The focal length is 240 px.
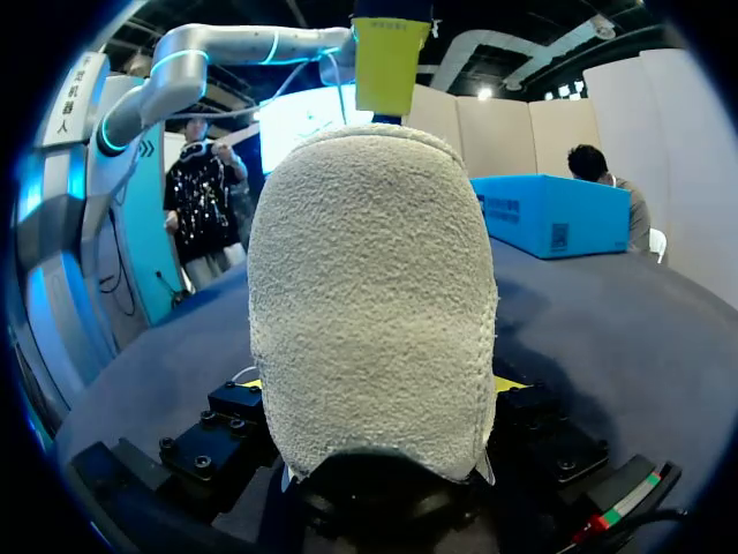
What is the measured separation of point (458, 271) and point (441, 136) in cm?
214.0

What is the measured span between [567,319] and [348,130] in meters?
0.234

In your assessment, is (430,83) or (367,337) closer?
(367,337)

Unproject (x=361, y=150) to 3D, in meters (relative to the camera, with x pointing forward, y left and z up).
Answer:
(0.057, 0.006, 0.035)

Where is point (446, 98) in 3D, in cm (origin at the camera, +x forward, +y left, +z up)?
(173.0, -57.0, 172.4)

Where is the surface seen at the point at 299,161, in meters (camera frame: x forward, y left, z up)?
(0.059, 0.024, 0.035)

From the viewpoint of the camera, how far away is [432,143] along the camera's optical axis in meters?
0.063

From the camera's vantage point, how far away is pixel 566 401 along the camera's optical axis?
0.343 feet

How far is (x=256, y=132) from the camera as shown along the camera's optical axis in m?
1.820

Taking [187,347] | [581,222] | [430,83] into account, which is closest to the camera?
[187,347]

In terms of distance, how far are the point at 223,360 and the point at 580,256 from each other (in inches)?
21.46

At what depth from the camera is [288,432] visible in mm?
55

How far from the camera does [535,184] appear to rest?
324 mm

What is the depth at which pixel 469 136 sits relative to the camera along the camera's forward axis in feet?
6.177

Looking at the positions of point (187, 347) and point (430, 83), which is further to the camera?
point (430, 83)

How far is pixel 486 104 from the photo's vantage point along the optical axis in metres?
1.743

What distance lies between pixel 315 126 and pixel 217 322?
180.9 centimetres

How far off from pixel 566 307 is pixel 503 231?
11.85 inches

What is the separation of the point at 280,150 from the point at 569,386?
2036 millimetres

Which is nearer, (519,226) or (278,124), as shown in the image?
(519,226)

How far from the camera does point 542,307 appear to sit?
8.32 inches

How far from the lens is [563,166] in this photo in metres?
1.667

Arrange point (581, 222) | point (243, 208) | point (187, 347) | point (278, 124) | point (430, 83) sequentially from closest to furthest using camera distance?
1. point (187, 347)
2. point (581, 222)
3. point (278, 124)
4. point (243, 208)
5. point (430, 83)
